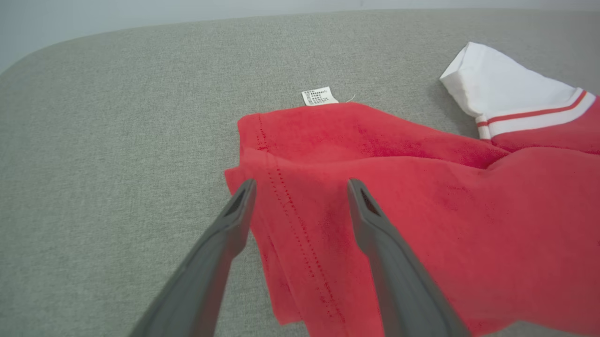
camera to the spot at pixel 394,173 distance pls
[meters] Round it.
0.12 m.
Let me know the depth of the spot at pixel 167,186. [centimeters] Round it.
16 cm.
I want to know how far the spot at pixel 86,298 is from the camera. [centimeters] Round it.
13 cm.
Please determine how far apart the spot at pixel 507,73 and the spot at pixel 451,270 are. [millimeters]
211 mm.
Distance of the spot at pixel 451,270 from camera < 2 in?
No.
